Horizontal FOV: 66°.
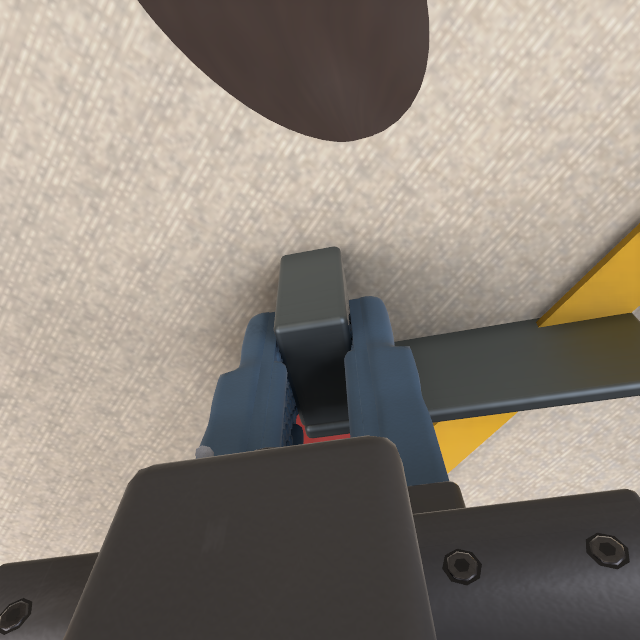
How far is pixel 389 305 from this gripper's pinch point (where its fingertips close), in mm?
30

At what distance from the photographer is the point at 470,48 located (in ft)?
0.437

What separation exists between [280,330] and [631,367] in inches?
4.22

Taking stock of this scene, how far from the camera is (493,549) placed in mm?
64

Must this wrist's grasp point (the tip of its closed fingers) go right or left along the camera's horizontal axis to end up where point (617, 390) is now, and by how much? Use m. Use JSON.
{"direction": "right", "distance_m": 0.087}

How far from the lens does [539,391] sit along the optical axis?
5.87 inches

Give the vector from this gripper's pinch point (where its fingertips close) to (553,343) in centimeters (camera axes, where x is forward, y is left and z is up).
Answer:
(0.6, -7.7, -0.1)

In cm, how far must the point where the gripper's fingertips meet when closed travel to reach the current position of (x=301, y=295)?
2.3

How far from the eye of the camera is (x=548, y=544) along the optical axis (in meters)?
0.063

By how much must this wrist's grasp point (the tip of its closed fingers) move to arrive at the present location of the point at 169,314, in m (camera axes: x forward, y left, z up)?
(0.014, 0.053, 0.009)

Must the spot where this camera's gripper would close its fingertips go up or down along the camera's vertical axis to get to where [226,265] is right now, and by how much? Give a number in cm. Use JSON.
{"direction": "up", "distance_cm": 2.5}

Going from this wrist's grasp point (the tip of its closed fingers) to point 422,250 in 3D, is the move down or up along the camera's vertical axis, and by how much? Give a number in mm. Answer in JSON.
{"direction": "up", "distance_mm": 30}

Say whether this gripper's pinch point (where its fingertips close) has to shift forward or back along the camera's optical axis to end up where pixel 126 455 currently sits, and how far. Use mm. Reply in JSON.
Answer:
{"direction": "forward", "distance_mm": 46}

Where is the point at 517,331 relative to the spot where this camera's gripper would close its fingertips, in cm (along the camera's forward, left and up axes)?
(1.4, -6.8, 0.3)

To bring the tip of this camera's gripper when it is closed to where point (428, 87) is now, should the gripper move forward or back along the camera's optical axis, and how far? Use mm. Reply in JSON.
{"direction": "back", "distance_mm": 20}

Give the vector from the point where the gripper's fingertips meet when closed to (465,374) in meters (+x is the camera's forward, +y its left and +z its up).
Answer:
(0.002, -0.046, -0.011)

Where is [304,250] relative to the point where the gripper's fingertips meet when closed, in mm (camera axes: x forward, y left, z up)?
(3, 6, 30)

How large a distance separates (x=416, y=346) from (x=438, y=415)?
0.031m

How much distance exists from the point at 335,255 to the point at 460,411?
0.201 ft

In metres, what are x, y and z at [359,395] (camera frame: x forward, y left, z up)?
(0.111, -0.009, -0.017)
